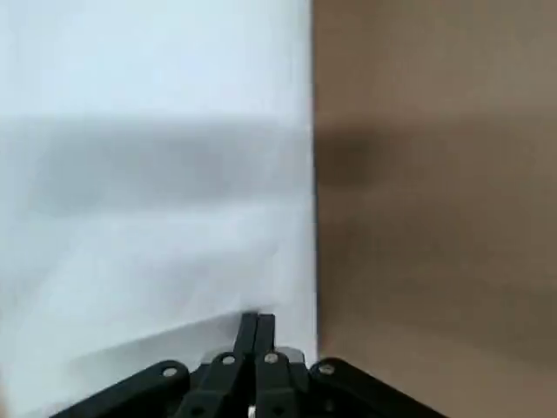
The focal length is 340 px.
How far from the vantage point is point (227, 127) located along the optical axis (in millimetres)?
149

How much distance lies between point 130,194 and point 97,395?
0.070 metres

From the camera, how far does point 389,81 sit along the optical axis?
0.145m

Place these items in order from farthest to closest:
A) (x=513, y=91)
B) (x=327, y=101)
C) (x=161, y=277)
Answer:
(x=327, y=101) → (x=161, y=277) → (x=513, y=91)

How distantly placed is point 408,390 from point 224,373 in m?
0.117

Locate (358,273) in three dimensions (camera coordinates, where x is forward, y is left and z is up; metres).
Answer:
(0.175, -0.041, -0.032)

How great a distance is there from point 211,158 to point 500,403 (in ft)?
0.544

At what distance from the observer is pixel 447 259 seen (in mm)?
146

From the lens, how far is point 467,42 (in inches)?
4.90

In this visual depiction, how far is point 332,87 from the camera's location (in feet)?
0.530

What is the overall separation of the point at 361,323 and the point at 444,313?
0.144 ft

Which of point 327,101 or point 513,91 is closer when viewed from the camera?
point 513,91

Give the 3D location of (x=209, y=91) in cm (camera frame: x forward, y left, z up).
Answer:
(14.3, 3.0, 5.0)

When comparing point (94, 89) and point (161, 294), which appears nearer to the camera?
point (94, 89)

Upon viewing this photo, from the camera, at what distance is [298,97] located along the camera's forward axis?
6.57 inches

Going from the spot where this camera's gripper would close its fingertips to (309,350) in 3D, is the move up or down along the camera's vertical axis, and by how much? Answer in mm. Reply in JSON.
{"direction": "down", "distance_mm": 27}

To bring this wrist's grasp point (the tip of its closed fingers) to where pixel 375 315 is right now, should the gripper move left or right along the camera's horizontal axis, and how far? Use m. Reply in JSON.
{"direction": "right", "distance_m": 0.058}

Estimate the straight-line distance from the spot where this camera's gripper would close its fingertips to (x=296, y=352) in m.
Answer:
0.030

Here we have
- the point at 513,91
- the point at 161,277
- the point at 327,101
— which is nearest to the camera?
the point at 513,91

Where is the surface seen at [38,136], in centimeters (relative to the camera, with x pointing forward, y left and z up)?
(11.4, 8.2, 2.5)

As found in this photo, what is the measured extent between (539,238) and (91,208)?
167mm

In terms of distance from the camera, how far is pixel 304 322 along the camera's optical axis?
190 mm

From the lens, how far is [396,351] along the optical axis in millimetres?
171

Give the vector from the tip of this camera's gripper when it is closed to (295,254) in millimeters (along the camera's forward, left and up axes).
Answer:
(24, -17, 31)

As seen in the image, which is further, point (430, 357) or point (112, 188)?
point (430, 357)

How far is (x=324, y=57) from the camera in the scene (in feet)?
0.528
